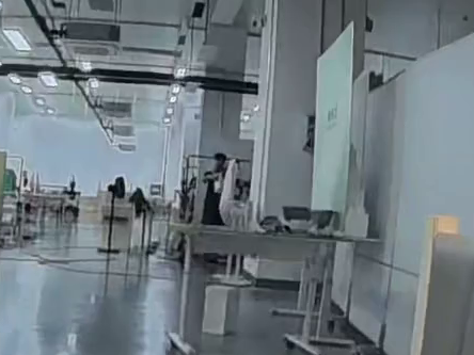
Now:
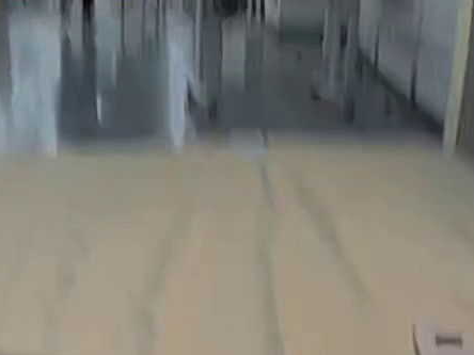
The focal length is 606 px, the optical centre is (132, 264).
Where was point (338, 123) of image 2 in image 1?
out of view
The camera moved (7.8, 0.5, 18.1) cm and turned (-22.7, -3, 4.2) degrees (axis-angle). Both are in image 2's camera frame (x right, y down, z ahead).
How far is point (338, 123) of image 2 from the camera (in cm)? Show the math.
In image 1: out of view, so can't triangulate
Depth ≈ 283.5 cm
